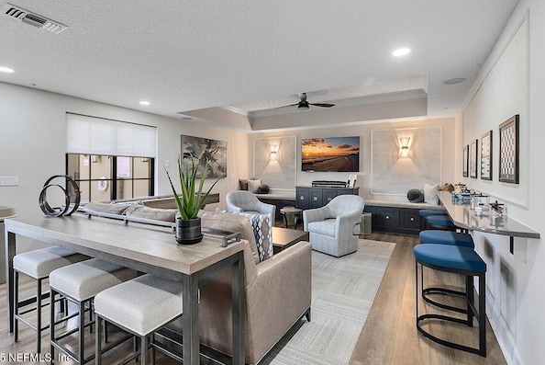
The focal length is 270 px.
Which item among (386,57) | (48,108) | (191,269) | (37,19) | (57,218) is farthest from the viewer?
(48,108)

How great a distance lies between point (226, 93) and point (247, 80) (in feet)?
2.12

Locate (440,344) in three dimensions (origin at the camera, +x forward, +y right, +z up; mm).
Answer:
(2112, 1257, -1208)

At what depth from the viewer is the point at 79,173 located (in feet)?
14.0

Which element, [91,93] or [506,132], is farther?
[91,93]

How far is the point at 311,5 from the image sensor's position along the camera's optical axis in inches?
73.1

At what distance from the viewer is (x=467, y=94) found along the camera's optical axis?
3.92m

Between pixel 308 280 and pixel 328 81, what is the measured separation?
244cm

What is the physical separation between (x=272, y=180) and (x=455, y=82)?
5.00 meters

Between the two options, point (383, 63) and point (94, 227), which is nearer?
point (94, 227)

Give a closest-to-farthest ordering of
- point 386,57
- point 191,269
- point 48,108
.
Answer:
point 191,269, point 386,57, point 48,108

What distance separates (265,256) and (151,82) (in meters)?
2.68

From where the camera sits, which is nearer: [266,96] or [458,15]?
[458,15]

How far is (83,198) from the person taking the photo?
4294 millimetres

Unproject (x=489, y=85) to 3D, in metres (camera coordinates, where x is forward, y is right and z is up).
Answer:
(2.64, 2.04, 0.91)

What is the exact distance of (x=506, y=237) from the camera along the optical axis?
6.82 feet

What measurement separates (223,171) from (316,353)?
5431 mm

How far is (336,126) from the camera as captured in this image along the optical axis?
6714 millimetres

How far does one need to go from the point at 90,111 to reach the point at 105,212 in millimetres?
2665

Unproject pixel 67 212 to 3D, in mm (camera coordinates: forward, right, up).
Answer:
(2422, -1851, -273)

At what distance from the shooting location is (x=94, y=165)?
4.44 m

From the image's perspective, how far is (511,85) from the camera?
203 centimetres

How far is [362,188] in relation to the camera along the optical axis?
21.4ft
